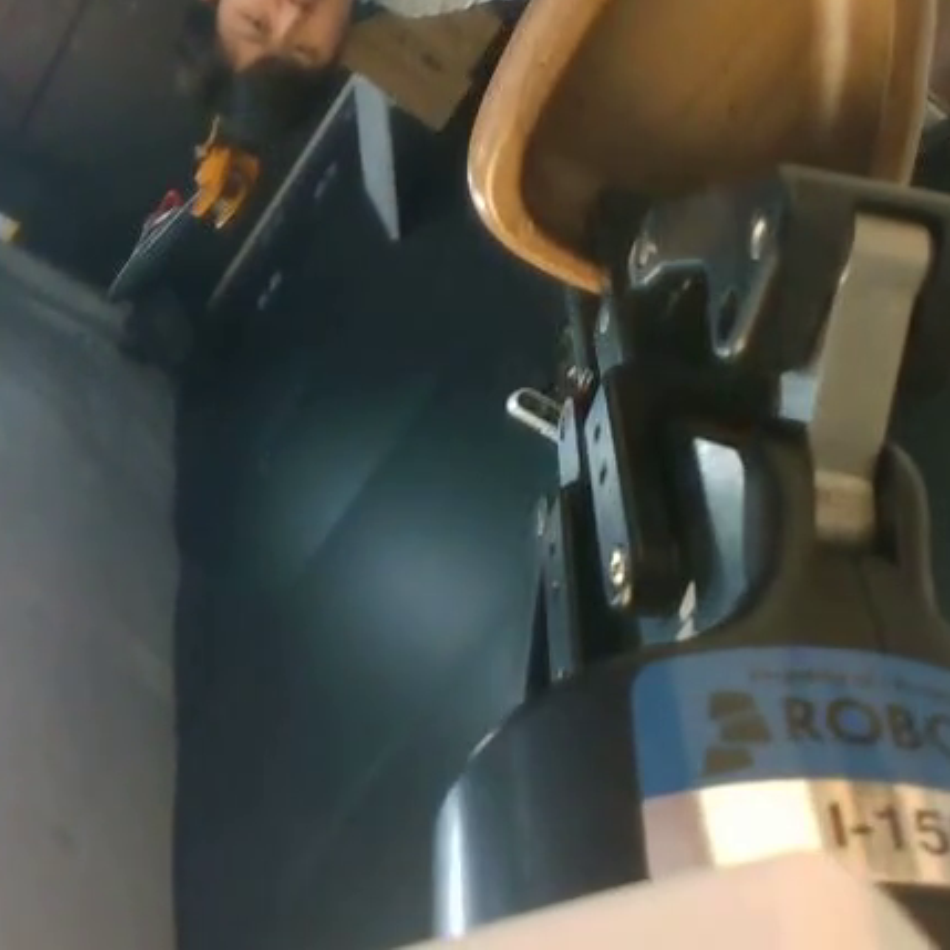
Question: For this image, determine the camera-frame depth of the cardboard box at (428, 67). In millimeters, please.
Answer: 3188 millimetres.

